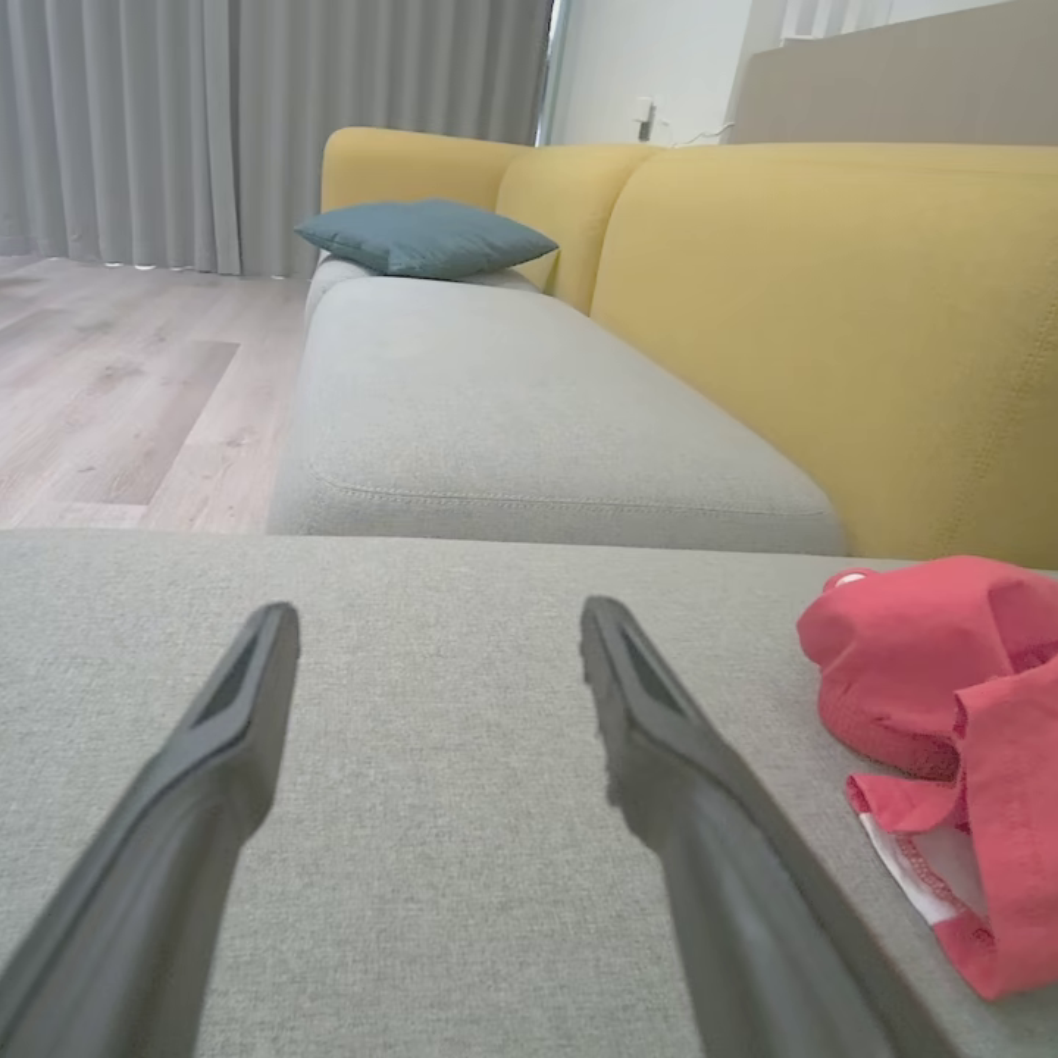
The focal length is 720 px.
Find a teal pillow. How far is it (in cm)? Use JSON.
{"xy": [431, 240], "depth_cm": 161.4}
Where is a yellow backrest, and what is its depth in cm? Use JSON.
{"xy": [994, 321], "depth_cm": 60.1}
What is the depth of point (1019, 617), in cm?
26.0
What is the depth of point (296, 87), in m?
3.180
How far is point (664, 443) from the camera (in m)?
0.728
